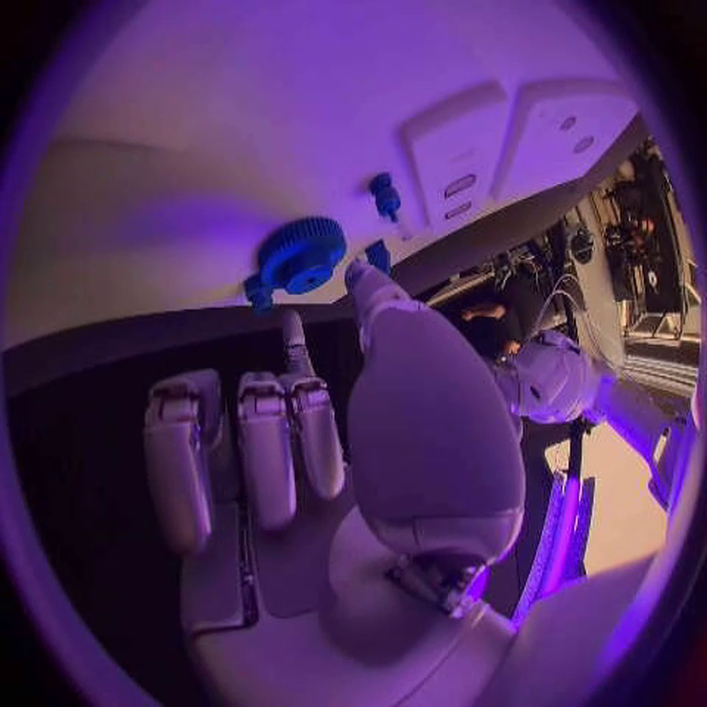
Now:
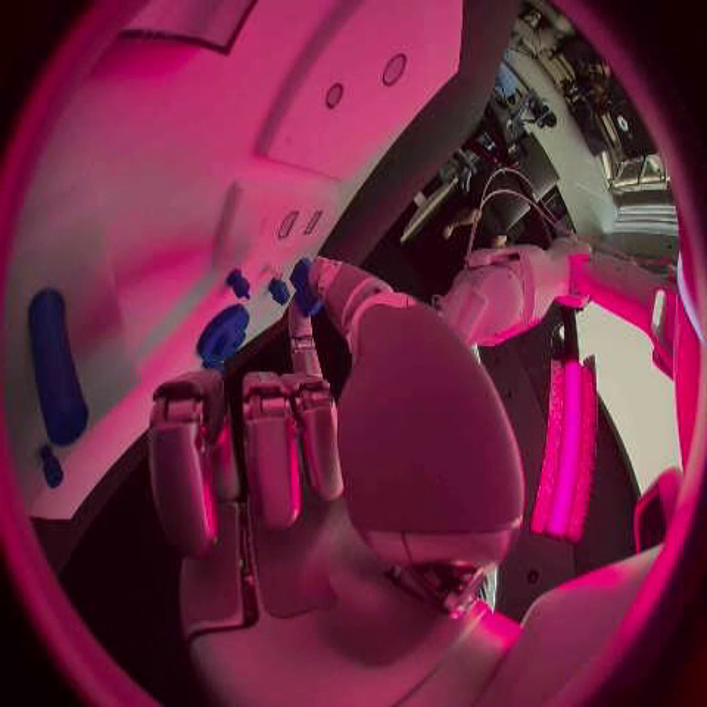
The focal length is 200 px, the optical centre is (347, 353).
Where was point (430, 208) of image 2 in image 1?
[461, 289]
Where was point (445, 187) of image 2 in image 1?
[479, 277]
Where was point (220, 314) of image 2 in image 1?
[326, 219]
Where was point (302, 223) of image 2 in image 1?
[457, 200]
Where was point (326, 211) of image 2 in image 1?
[465, 211]
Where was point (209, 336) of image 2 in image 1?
[300, 235]
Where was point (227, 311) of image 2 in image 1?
[335, 225]
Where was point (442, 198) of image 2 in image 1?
[474, 284]
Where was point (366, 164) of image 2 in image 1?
[506, 198]
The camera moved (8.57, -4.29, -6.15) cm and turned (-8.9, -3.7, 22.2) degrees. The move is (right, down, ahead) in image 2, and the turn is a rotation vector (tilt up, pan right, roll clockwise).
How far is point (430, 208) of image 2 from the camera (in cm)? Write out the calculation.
Match in image 1: (461, 289)
Lens distortion: too large to triangulate
Depth ≈ 122.5 cm
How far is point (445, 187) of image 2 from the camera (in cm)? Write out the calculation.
Match in image 1: (479, 277)
Lens distortion: too large to triangulate
Depth ≈ 111.8 cm
